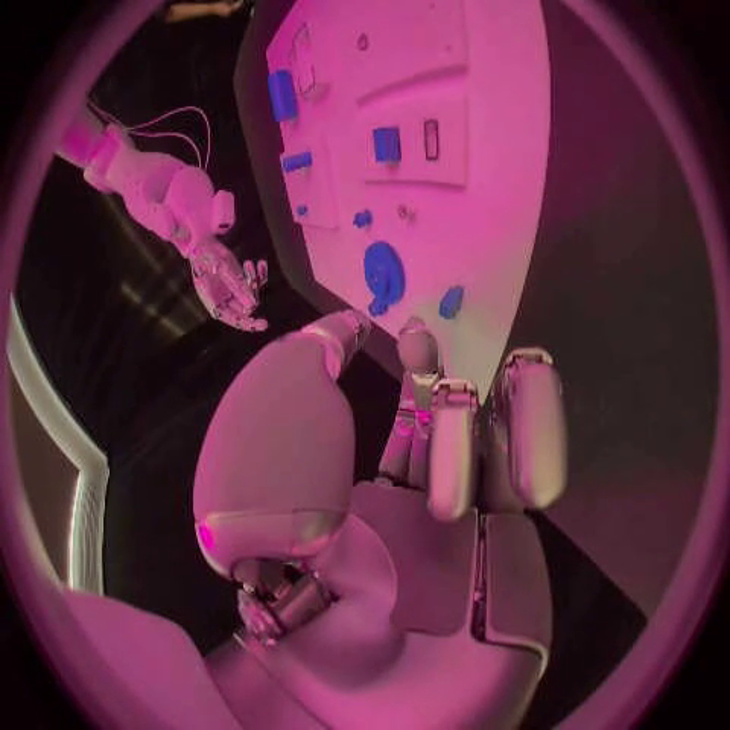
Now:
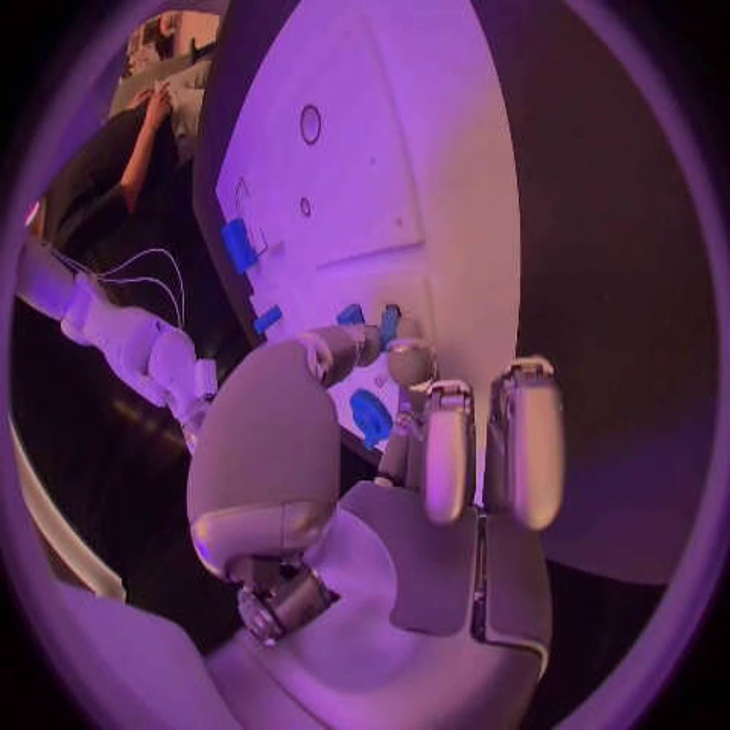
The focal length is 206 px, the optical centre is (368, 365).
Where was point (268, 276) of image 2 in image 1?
[304, 125]
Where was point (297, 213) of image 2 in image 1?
[352, 49]
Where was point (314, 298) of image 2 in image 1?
[349, 136]
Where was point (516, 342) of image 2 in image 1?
[545, 172]
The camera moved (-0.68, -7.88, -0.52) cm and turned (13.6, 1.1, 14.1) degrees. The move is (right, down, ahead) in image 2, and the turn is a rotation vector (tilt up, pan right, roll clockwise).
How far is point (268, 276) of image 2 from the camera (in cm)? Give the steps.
Same point in image 1: (304, 125)
Lens distortion: too large to triangulate
Depth ≈ 25.1 cm
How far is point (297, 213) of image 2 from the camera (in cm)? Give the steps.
Same point in image 1: (352, 49)
Lens distortion: too large to triangulate
Depth ≈ 14.9 cm
